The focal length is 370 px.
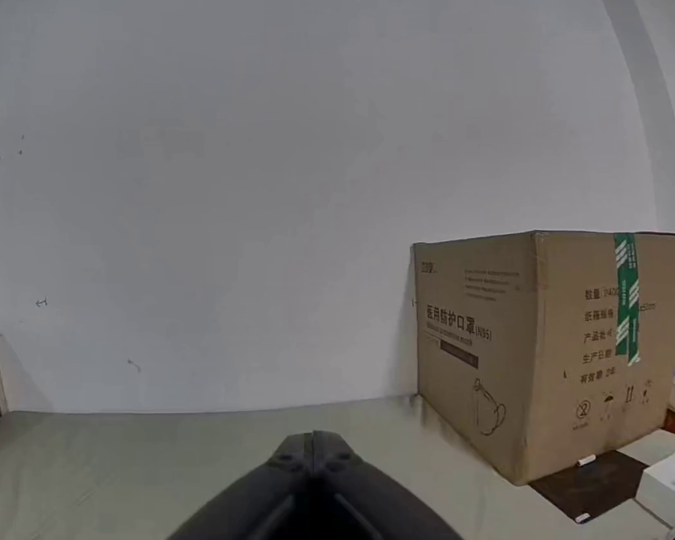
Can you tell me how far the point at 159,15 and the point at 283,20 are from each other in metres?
0.451

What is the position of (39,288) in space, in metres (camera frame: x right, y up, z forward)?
(-0.992, -0.050, 0.955)

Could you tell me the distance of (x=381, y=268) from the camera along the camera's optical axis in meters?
1.160

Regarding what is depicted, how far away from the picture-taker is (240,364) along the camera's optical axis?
1.083 meters

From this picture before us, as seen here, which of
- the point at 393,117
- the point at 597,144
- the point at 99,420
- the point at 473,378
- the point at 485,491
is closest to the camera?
the point at 485,491

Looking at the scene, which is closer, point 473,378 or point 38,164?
point 473,378

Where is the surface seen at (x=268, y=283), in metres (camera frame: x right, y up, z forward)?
(-0.210, -0.041, 1.097)

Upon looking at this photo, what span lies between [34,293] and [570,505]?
156.1 cm

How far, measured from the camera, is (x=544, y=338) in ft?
1.928

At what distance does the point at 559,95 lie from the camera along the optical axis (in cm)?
126.5

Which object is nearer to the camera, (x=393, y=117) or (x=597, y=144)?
(x=393, y=117)

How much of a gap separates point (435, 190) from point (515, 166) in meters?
0.358

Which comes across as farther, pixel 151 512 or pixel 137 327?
pixel 137 327

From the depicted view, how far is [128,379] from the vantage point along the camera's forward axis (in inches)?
40.01

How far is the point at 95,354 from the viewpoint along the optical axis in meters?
0.996

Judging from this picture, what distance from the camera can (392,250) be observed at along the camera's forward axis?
3.824 feet

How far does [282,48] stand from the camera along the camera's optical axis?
1.086 metres

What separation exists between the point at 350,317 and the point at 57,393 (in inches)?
41.48

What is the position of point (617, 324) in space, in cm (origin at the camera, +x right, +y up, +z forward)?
(58.3, -10.3, 61.4)

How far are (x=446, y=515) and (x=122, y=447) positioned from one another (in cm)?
79.5

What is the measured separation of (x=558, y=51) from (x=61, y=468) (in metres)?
2.288

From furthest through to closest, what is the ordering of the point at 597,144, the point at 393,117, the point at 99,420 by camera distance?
1. the point at 597,144
2. the point at 393,117
3. the point at 99,420

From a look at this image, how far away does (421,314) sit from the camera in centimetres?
114.5
